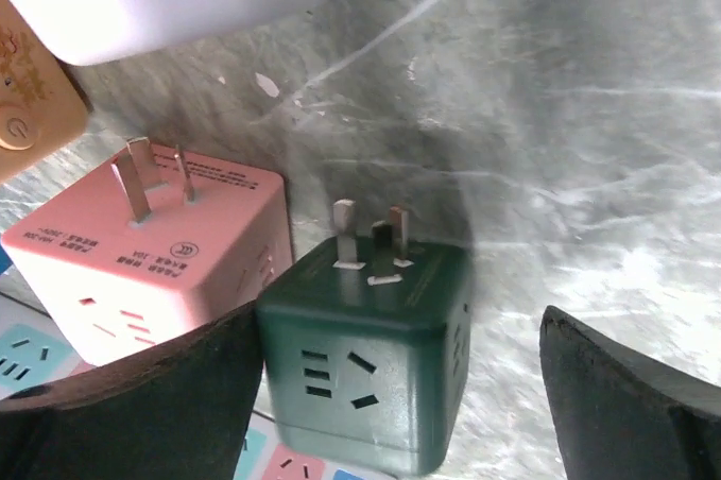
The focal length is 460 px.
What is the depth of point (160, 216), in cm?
13.7
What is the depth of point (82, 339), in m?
0.149
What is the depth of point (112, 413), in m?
0.073
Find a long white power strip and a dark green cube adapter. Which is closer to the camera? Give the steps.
Long white power strip: at (24, 356), depth ~ 25.6 cm
Dark green cube adapter: at (365, 308), depth ~ 12.3 cm
Compare the depths: 12.3 < 25.6
Closer to the camera: dark green cube adapter
